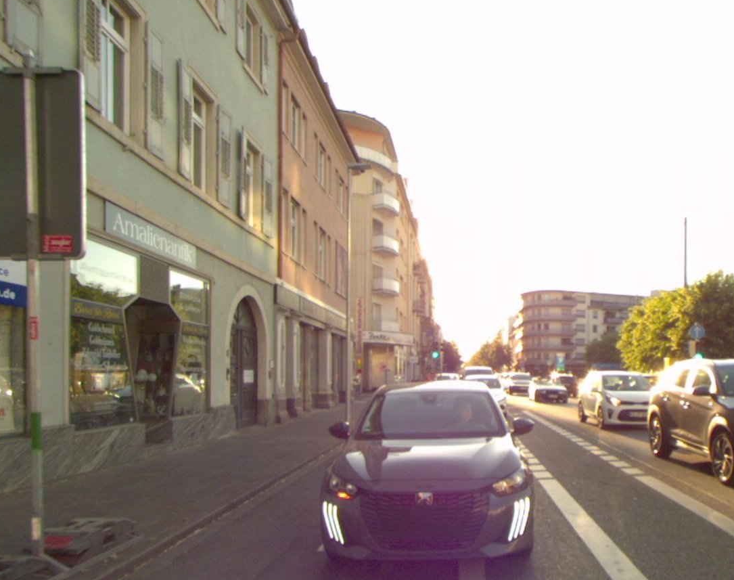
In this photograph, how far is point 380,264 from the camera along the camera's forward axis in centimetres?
4830

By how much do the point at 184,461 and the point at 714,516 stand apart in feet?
27.1

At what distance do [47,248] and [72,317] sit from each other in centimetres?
466

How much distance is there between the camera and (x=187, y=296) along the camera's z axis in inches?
523

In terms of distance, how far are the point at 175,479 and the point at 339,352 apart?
708 inches

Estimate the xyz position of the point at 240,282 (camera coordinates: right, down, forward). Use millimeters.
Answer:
(-2808, -89, 15029)

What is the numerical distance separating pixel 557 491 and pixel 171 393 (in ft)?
28.3

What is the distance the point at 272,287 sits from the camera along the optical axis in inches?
677

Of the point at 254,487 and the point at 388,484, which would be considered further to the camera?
the point at 254,487

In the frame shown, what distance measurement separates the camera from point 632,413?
1428 cm

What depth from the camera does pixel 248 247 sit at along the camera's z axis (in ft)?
51.3

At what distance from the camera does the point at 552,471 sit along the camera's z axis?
9.53m

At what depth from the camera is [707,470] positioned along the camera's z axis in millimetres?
7360

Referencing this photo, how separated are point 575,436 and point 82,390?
1092 cm

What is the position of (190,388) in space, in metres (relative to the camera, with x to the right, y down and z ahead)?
(-3.28, 1.93, 12.21)

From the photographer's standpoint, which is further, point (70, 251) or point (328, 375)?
point (328, 375)

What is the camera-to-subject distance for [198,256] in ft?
41.9

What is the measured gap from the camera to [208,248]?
13.2m

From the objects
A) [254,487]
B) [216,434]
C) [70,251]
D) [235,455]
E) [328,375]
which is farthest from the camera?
[328,375]

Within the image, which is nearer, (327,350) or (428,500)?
(428,500)

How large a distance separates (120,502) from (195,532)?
1873 mm

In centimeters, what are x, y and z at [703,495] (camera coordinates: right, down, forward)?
(438, 262, 718)

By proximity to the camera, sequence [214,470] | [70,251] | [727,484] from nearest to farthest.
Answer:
1. [70,251]
2. [727,484]
3. [214,470]
